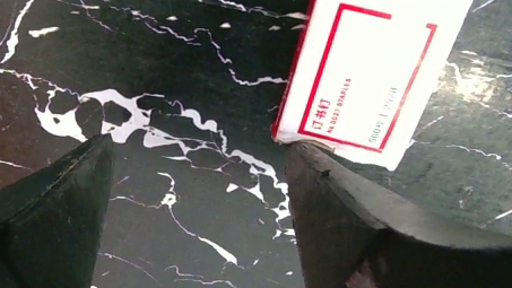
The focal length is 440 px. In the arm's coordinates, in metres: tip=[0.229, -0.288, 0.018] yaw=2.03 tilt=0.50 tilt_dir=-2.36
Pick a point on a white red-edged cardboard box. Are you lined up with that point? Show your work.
White red-edged cardboard box: pixel (378, 37)
Where the gripper would land: (201, 135)
Offset right in the image ≈ 0.051 m
Offset up in the image ≈ 0.043 m
Image right, in the arm's axes = (cos(yaw), sin(yaw)) = (cos(2.03), sin(2.03)) = (-0.443, 0.896)
Image up, in the arm's axes = (-sin(yaw), cos(yaw)) = (-0.896, -0.443)
Move = offset right × image right + offset up × image up = 0.051 × (-0.443, 0.896) + 0.043 × (-0.896, -0.443) = (-0.061, 0.027) m
Goal = tip + move = (0.229, -0.288) + (-0.061, 0.027) = (0.168, -0.261) m
Length of the move = √((-0.061)² + 0.027²) = 0.067 m
Lined up (within 0.02 m)? 0.067 ≥ 0.02, so no
